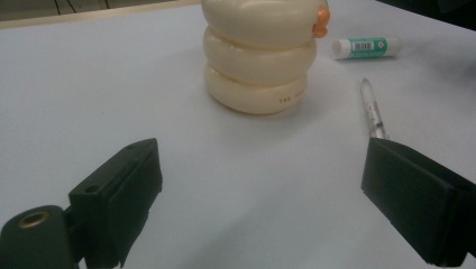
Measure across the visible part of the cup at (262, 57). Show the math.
Real size ≈ 9.1 cm
Edge pixels: (207, 57), (314, 57)
Size in the image = 314 − 207 = 107 px
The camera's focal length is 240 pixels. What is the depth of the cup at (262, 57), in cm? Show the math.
Distance = focal length × real size / size in the image = 240 × 9.1 / 107 = 20.4 cm
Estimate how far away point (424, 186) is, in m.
0.067
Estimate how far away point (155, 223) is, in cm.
15.0
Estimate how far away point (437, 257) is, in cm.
6.4
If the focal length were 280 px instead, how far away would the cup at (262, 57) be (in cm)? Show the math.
Distance = focal length × real size / size in the image = 280 × 9.1 / 107 = 23.8 cm
